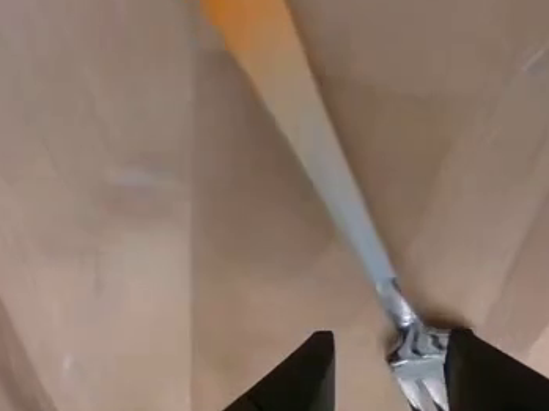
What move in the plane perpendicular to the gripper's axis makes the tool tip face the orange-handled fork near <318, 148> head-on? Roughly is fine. 2 cm to the left, 4 cm up.
